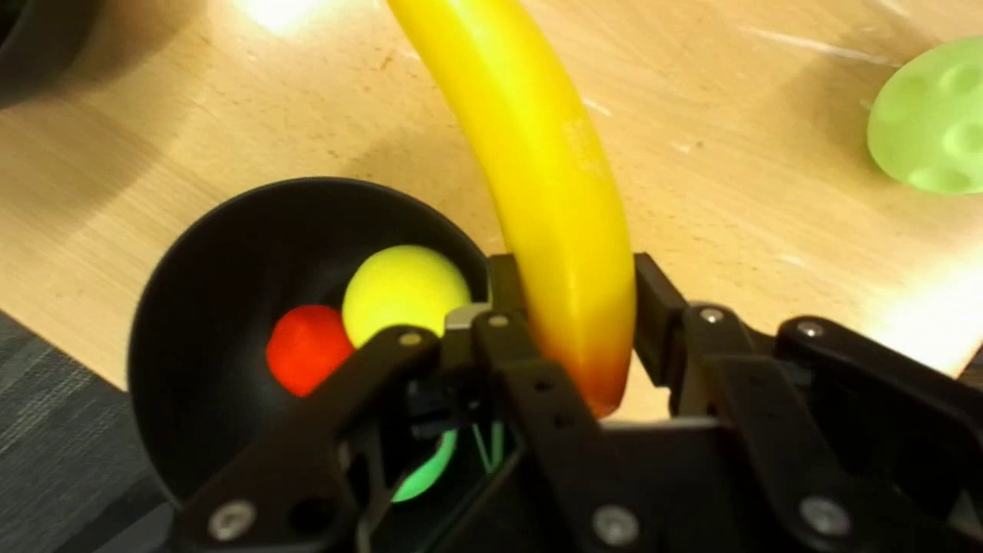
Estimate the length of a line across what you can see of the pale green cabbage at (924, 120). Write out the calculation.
True size ≈ 6.0 cm
Opposite edges: (924, 52), (924, 190)
Size in pixels = 190 - 52 = 138 px
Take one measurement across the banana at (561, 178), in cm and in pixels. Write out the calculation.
True size ≈ 3.3 cm
Opposite edges: (496, 208), (607, 158)
Size in pixels = sqrt((607 - 496)^2 + (208 - 158)^2) = 122 px
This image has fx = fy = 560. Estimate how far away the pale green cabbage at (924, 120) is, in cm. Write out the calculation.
Depth = focal length * true size / size in pixels = 560 * 6.0 / 138 = 24.3 cm
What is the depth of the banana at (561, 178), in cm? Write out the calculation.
Depth = focal length * true size / size in pixels = 560 * 3.3 / 122 = 15.1 cm
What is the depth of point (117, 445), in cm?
119.3
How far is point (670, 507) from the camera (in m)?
0.08
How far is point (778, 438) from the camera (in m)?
0.09
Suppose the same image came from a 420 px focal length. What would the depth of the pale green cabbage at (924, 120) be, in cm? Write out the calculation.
Depth = focal length * true size / size in pixels = 420 * 6.0 / 138 = 18.3 cm
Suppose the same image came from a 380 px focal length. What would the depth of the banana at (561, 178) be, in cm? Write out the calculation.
Depth = focal length * true size / size in pixels = 380 * 3.3 / 122 = 10.3 cm
